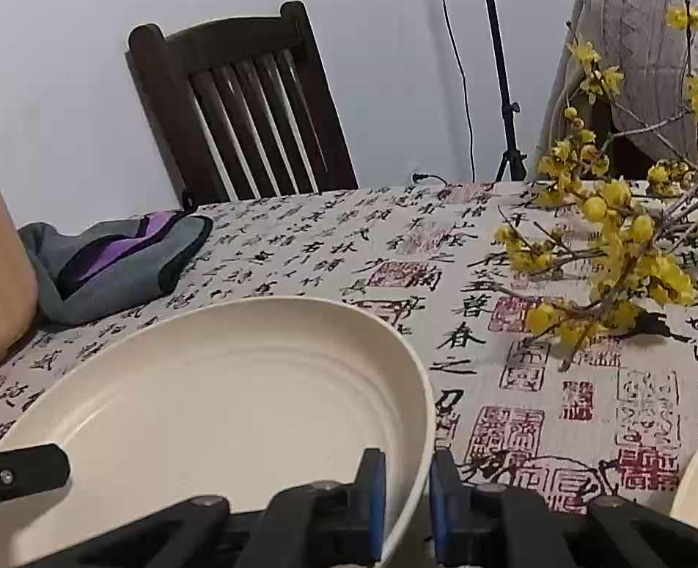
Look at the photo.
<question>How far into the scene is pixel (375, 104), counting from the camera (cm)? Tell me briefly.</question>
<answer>The distance from the camera to pixel (375, 104) is 129.6 cm.</answer>
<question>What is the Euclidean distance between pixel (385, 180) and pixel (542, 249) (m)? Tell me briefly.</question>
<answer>Straight-line distance, pixel (385, 180) to pixel (542, 249): 1.093 m.</answer>
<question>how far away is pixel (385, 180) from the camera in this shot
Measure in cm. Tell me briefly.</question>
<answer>Seen from the camera, pixel (385, 180) lies at a depth of 135.2 cm.</answer>
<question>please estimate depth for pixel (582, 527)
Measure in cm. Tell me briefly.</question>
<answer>In this image, the depth of pixel (582, 527) is roughly 8.0 cm.</answer>
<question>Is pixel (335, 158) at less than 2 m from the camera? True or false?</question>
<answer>True</answer>
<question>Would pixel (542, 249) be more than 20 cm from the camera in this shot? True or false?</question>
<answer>True</answer>
